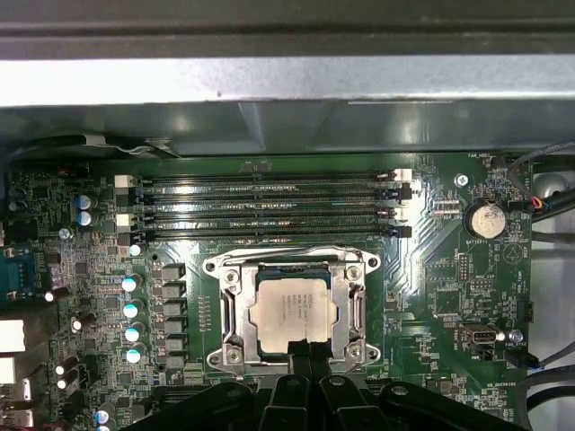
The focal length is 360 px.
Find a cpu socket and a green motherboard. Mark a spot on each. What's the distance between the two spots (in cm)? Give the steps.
Cpu socket: pixel (284, 295), depth ≈ 20.4 cm
Green motherboard: pixel (96, 224), depth ≈ 20.6 cm
Offset in the image plane ≈ 11.7 cm
Depth offset = 20.6 - 20.4 = 0.2 cm
Distance = √(offset in the image plane² + depth offset²) = √(11.7² + 0.2²) = 11.7 cm
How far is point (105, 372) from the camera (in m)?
0.212
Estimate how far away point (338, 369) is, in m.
0.210
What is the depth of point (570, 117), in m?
0.127
